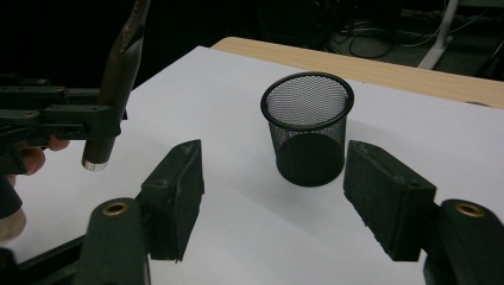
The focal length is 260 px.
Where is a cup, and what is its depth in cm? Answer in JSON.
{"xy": [307, 101], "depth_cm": 29.6}
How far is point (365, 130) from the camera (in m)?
0.338
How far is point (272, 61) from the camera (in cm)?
54.7
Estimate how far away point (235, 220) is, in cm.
28.7
